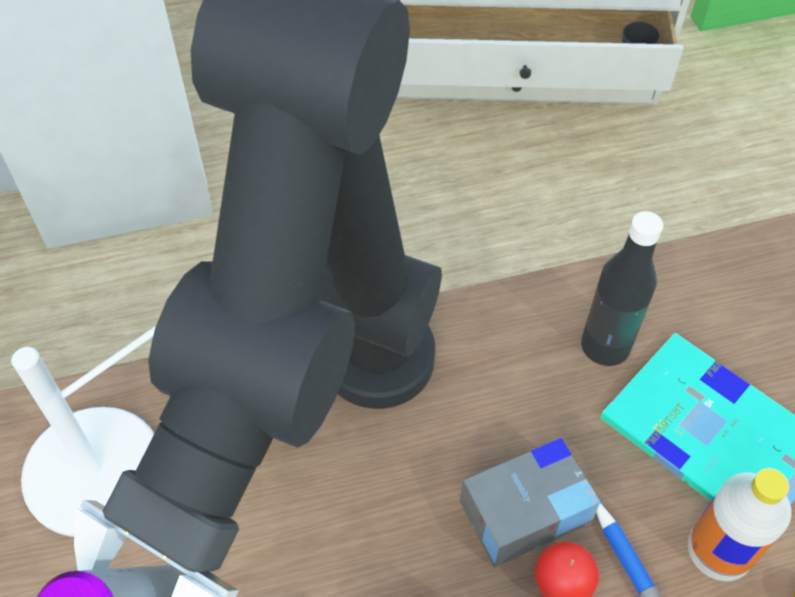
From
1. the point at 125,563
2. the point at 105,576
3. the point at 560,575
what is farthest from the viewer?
the point at 125,563

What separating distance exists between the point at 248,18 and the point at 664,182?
185.3 centimetres

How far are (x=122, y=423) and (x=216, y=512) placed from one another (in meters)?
0.471

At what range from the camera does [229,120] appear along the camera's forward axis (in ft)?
7.907

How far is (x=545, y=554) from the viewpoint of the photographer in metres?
0.977

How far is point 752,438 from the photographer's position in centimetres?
108.5

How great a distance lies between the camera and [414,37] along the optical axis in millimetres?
2342

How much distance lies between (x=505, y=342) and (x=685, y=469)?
252 mm

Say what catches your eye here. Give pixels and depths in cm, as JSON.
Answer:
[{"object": "book", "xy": [703, 420], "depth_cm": 109.8}, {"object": "bottle", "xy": [741, 524], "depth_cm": 91.2}]

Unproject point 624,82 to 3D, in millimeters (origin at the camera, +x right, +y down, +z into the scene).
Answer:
(518, -492, 2230)

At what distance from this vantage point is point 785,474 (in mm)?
1061

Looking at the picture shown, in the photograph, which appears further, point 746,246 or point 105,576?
point 746,246

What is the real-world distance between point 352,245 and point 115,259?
146.3cm

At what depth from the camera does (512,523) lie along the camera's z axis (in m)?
0.981

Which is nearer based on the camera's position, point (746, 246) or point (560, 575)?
point (560, 575)

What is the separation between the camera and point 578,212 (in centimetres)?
225.0

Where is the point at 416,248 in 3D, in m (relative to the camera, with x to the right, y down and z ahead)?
(0.043, -0.112, 2.190)

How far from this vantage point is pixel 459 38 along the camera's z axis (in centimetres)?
234.1
